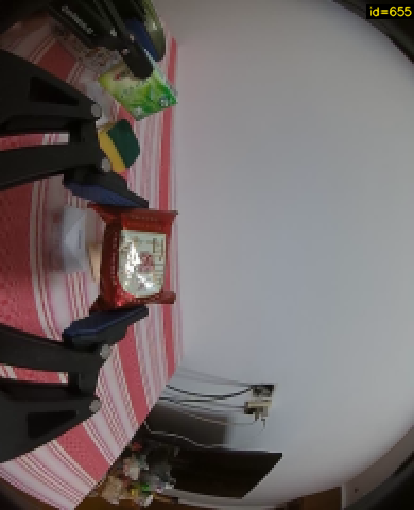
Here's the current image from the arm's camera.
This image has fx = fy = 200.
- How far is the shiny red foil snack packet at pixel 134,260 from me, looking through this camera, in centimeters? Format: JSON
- {"answer_cm": 9.4}
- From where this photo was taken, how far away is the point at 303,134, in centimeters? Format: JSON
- {"answer_cm": 37.7}
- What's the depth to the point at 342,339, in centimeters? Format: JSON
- {"answer_cm": 41.0}
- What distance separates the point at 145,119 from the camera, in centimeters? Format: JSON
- {"answer_cm": 35.8}
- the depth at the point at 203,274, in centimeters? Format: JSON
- {"answer_cm": 51.1}
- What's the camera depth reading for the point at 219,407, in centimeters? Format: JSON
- {"answer_cm": 56.0}
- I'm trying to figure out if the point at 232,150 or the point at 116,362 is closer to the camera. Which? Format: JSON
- {"answer": "point at 116,362"}
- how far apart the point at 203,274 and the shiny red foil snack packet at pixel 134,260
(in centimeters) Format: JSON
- {"answer_cm": 42.4}
